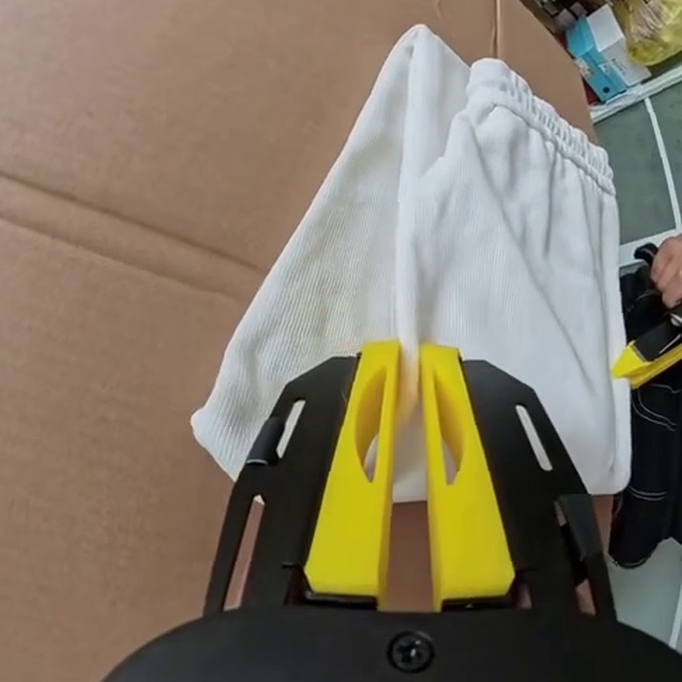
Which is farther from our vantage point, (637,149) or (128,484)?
(637,149)

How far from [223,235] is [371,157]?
13.7cm

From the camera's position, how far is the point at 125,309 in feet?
0.726

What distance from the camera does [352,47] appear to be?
1.120 feet

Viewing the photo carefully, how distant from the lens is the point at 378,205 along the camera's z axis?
297 millimetres

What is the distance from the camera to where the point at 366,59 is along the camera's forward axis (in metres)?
0.347

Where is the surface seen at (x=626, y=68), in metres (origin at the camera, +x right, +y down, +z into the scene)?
(1.664, -1.705, 1.630)

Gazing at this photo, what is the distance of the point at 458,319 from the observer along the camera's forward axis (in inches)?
10.94

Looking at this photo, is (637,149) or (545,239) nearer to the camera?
(545,239)

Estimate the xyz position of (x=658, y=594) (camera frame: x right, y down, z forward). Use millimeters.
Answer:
(1236, 1035, 1027)

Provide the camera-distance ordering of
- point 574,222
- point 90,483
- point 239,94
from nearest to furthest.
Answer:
point 90,483 < point 239,94 < point 574,222

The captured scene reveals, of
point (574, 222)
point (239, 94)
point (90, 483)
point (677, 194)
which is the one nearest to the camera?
point (90, 483)

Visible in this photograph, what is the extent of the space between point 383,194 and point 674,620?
73.03 inches

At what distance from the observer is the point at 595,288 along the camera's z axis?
1.131ft

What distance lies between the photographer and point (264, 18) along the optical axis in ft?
0.972

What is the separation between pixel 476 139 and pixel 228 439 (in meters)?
0.319

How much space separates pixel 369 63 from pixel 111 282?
32.5 cm

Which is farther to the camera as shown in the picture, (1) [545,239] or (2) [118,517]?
(1) [545,239]

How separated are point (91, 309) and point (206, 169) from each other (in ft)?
0.400

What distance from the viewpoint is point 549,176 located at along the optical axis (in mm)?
345

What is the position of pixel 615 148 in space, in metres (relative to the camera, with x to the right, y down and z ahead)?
(1.664, -1.233, 1.884)

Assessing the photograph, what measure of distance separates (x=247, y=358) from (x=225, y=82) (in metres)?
0.222

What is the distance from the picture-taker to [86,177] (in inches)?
8.53
